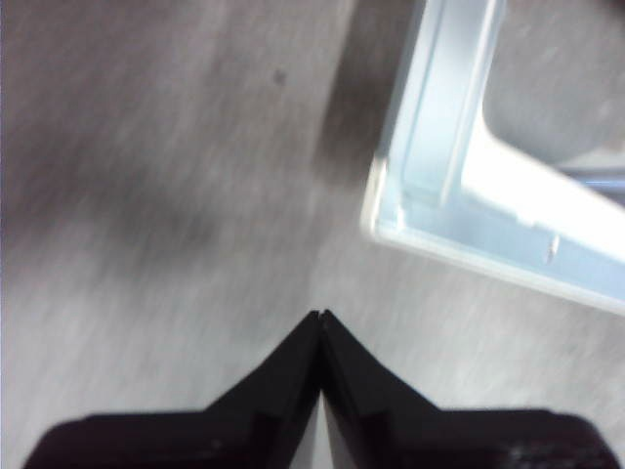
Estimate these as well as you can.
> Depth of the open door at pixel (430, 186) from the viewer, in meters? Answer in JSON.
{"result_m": 0.132}
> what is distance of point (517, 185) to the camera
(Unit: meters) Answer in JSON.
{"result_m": 0.156}
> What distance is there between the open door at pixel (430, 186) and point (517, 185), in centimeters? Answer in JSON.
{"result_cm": 4.3}
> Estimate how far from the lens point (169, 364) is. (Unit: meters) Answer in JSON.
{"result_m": 0.149}
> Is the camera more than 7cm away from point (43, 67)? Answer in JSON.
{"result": true}
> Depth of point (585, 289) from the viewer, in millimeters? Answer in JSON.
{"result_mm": 185}
